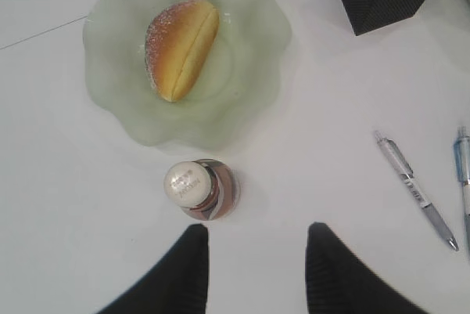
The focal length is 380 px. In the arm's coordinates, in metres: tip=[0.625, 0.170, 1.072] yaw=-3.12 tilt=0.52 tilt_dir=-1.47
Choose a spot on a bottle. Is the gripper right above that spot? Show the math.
Bottle: pixel (196, 188)
Where the gripper would land: (267, 222)
Offset right in the picture ≈ -0.047 m
Offset up in the picture ≈ 0.027 m
Picture right, in the arm's axes = (cos(yaw), sin(yaw)) = (cos(-3.12), sin(-3.12)) = (-1.000, -0.022)
Picture up, in the arm's axes = (-sin(yaw), cos(yaw)) = (0.022, -1.000)
Move = offset right * picture right + offset up * picture up = -0.047 * (-1.000, -0.022) + 0.027 * (0.022, -1.000) = (0.048, -0.026) m
New position = tip + move = (0.625, 0.170) + (0.048, -0.026) = (0.673, 0.144) m
Distance to move = sqrt(0.048^2 + (-0.026)^2) = 0.055 m
Lined up (within 0.02 m)? 0.055 >= 0.02, so no
